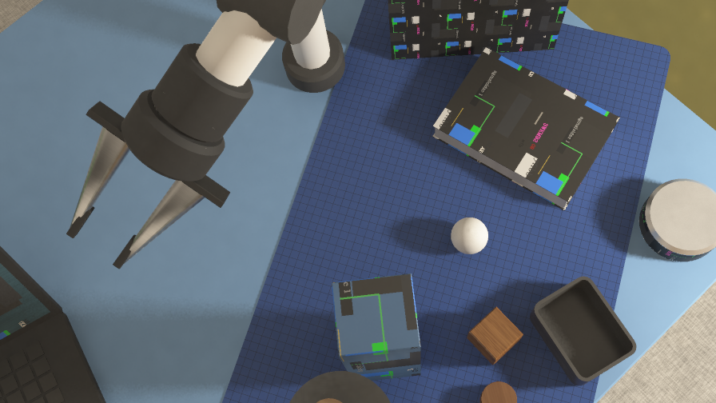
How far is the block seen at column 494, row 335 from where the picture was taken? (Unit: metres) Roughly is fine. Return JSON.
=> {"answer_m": 0.85}
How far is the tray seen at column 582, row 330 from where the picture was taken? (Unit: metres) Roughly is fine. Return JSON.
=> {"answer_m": 0.88}
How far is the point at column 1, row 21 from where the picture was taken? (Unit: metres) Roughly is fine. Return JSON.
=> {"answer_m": 1.98}
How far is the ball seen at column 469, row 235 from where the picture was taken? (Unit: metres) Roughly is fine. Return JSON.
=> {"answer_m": 0.89}
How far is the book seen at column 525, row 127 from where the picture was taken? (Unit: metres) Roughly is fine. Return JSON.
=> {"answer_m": 0.93}
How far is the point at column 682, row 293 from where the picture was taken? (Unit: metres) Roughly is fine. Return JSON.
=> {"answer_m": 0.89}
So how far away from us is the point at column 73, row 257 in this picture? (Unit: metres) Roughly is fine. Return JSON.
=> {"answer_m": 0.95}
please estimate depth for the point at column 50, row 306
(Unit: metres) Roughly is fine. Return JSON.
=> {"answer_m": 0.91}
